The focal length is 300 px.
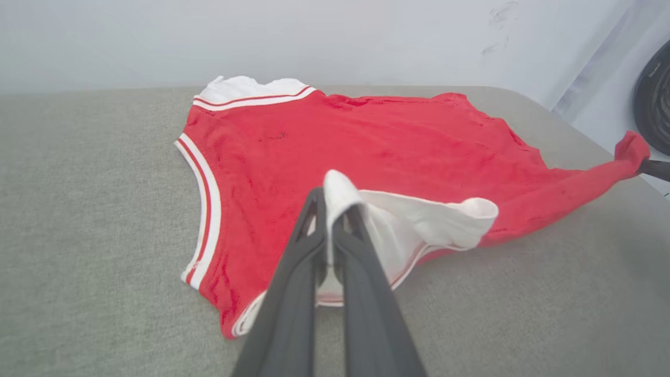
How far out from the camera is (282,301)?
6.5 centimetres

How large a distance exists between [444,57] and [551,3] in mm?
337

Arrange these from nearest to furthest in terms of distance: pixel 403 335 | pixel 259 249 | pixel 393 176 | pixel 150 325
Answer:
pixel 403 335 < pixel 150 325 < pixel 259 249 < pixel 393 176

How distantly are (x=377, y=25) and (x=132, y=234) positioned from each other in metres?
0.609

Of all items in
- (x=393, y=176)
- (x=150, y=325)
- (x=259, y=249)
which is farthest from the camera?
(x=393, y=176)

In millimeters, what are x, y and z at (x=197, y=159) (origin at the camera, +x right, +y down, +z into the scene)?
(-132, -28, 288)

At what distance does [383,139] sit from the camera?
0.373 metres

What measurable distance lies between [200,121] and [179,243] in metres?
0.142

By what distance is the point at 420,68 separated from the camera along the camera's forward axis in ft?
2.448

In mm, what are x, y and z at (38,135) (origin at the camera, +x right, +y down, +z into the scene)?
(-294, -52, 288)

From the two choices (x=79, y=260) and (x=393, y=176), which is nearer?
(x=79, y=260)

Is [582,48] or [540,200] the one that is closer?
[540,200]

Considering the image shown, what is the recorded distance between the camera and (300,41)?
59.6 cm

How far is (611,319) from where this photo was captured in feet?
0.872

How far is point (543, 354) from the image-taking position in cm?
23.2

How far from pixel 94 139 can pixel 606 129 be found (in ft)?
4.833

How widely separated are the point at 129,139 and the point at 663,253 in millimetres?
633

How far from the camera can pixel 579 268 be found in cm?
29.4

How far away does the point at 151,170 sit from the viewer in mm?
275

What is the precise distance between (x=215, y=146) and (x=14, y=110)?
0.239 metres

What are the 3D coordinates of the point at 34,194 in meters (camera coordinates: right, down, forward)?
(-0.244, 0.005, 0.237)

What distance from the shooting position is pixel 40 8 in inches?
16.80

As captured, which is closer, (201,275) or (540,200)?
(201,275)
